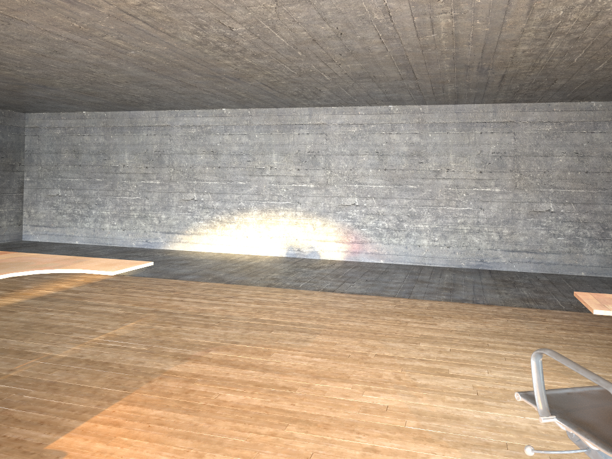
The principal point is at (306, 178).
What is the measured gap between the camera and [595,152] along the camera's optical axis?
25.7ft

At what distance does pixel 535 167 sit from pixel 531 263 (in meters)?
1.46

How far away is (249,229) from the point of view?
9.37m

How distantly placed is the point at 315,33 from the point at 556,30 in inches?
78.9

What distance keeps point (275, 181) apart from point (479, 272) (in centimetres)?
367

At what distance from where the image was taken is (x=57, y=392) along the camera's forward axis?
2973 millimetres

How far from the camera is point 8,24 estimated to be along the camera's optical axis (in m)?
4.52

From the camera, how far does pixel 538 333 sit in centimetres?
439

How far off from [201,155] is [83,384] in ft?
22.2

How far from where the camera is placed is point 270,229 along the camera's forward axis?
9256 millimetres

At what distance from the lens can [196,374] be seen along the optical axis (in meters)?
3.30

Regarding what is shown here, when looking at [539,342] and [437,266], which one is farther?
[437,266]

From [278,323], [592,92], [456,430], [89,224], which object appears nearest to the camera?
[456,430]

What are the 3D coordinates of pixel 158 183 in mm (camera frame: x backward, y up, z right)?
(-9894, -93, -2763)

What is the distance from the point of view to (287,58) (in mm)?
5524

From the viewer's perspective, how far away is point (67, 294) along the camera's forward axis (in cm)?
550

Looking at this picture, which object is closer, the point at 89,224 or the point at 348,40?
the point at 348,40

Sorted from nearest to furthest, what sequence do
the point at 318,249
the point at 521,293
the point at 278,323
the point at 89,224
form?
the point at 278,323 → the point at 521,293 → the point at 318,249 → the point at 89,224

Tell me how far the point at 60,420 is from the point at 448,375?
7.46 ft

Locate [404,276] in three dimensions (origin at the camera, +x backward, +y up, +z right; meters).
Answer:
(-7.47, -1.39, 1.39)

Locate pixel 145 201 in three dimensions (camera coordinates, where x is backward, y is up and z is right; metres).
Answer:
(-9.97, -0.43, -3.03)

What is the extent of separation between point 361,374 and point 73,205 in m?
8.65

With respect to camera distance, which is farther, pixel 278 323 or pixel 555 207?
pixel 555 207
